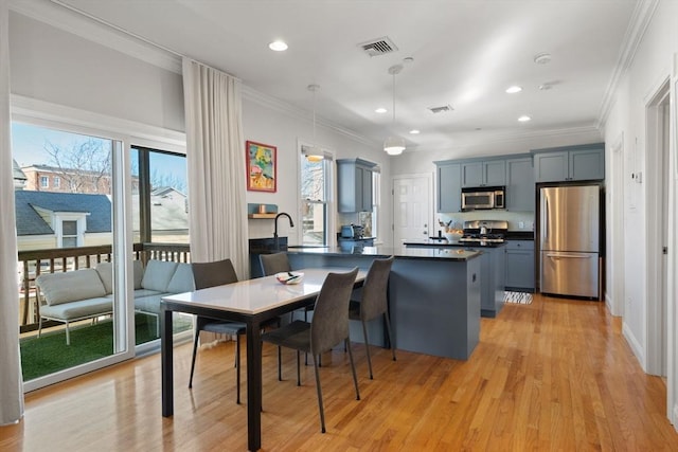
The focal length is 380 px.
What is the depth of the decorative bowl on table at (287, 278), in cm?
293.0
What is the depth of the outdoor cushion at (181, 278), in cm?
393.2
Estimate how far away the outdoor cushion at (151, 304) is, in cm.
372.1
